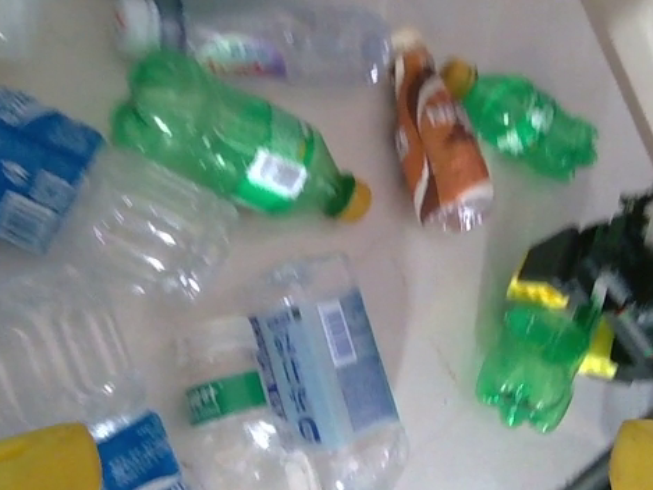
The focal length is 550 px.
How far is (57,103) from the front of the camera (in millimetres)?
300

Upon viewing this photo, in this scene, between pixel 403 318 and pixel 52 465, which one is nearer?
pixel 52 465

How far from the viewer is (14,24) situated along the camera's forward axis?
0.25 m

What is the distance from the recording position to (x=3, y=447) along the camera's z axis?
8.5 centimetres

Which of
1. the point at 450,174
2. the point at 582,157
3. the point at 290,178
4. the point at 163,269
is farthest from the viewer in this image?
the point at 582,157

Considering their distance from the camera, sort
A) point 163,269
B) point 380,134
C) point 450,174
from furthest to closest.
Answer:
point 380,134 > point 450,174 > point 163,269

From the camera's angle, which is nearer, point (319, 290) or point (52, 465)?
point (52, 465)

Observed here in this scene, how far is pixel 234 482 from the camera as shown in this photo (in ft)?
0.90

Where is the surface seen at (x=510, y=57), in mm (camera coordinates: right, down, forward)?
(187, -191, 551)

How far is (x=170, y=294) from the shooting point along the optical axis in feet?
0.86

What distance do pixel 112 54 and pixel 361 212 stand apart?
17.7 centimetres

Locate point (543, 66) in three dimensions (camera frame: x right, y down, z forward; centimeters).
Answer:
(23.4, -19.3, 58.1)

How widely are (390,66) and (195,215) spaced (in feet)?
0.80

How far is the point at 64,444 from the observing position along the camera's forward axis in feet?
0.28

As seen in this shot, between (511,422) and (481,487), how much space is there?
0.169ft

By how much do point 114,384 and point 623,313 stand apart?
0.29m

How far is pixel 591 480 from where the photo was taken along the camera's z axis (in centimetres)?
43.1

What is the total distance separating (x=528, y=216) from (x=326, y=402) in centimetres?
30.2

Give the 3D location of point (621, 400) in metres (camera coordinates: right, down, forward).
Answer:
(0.267, 0.141, 0.483)

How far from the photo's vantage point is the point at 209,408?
26.2 cm

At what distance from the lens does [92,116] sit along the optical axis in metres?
0.31

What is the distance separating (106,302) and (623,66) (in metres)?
0.74
